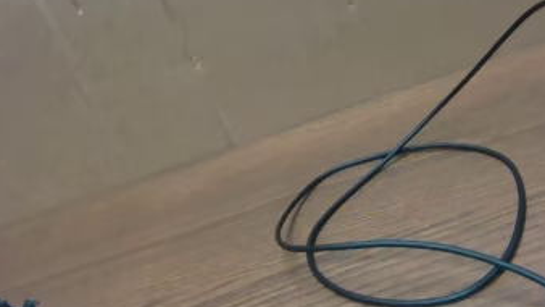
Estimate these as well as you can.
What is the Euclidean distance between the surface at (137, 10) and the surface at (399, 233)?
Approximately 394 millimeters

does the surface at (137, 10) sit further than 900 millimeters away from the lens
No

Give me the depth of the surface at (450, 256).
Approximately 357 millimeters

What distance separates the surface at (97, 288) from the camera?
Approximately 509 millimeters

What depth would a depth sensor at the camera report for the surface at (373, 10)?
Approximately 579 millimeters

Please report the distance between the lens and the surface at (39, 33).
Approximately 624 millimeters

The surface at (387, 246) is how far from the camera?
Approximately 375 millimeters

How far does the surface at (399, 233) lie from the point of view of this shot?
Approximately 398 millimeters

